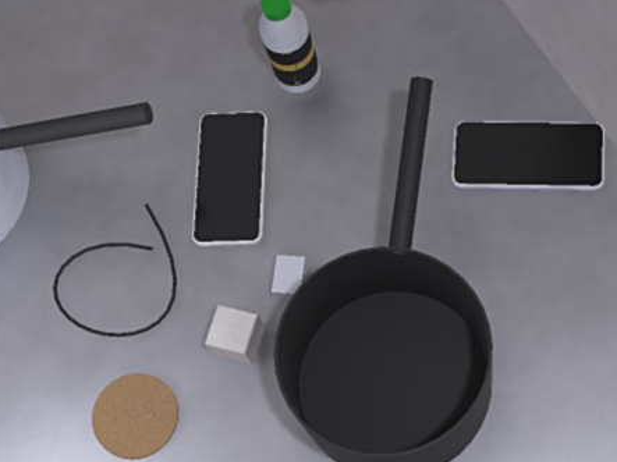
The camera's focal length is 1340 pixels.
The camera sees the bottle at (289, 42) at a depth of 1.36 metres.
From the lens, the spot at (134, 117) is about 1.31 metres away.
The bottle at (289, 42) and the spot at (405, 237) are 0.25 metres apart.
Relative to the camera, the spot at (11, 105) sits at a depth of 1.51 metres.
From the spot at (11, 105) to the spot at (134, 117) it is 0.25 metres.
